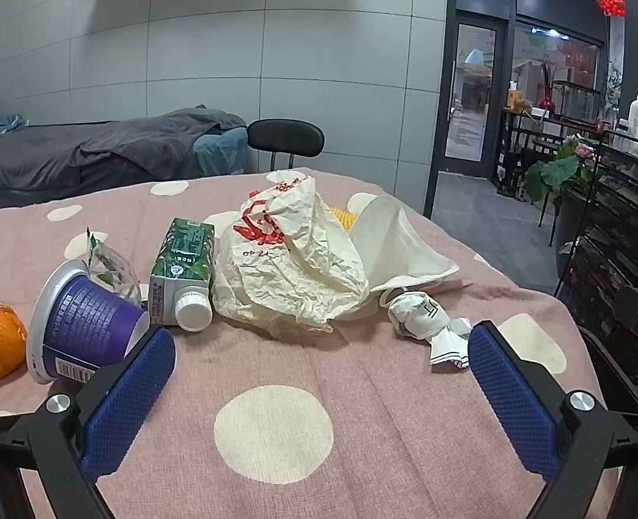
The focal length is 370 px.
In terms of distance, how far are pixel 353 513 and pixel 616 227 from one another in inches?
53.03

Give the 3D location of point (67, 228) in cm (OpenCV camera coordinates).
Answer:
(-38.1, -3.7, 45.2)

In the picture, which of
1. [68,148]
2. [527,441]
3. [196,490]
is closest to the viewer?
[527,441]

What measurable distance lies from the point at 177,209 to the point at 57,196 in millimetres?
743

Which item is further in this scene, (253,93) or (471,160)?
(471,160)

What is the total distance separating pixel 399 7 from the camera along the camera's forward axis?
112.5 cm

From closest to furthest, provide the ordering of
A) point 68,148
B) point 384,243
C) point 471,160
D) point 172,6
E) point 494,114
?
point 384,243, point 68,148, point 172,6, point 494,114, point 471,160

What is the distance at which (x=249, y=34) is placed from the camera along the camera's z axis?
1270 millimetres

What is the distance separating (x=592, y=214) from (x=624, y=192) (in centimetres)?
23.3

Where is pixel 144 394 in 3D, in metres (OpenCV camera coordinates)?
(-0.049, 0.039, 0.089)

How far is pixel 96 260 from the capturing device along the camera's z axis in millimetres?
243

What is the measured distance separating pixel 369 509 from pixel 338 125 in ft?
4.629

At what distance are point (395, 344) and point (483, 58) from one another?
4581mm

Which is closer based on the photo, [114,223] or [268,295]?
[268,295]

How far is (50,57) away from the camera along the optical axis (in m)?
1.438

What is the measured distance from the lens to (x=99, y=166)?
854mm

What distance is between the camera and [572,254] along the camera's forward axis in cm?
125.1

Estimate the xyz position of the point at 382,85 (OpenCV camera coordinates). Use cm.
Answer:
(24.7, -67.2, 128.5)

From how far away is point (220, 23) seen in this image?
1264mm

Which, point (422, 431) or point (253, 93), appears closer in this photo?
point (422, 431)

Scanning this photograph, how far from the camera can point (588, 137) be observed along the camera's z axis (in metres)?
3.294

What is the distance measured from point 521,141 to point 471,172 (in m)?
0.787

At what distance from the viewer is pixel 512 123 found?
3.696 meters
